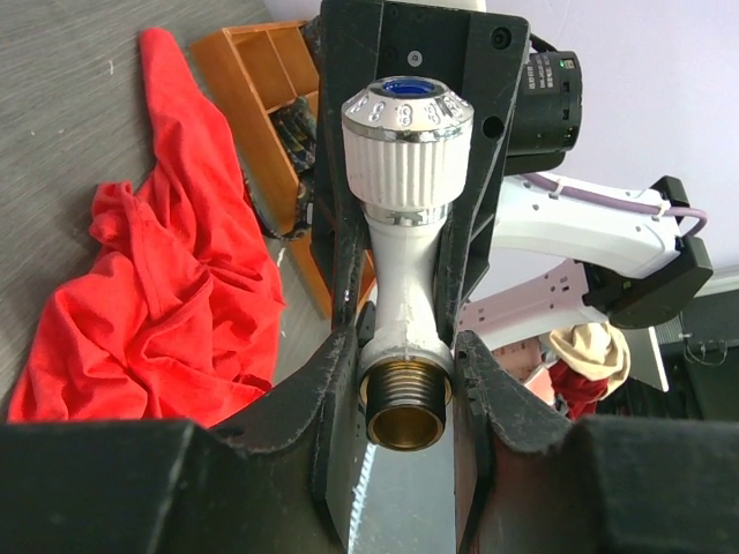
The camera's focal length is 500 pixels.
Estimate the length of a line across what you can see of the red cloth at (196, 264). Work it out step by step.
Real span ≈ 17.5 cm
Edge pixels: (91, 227), (281, 294)
Span in pixels = √((281 − 91)² + (294 − 227)²) = 201 px
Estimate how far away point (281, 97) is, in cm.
59.7
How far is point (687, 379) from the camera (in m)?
4.16
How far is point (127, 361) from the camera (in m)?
0.35
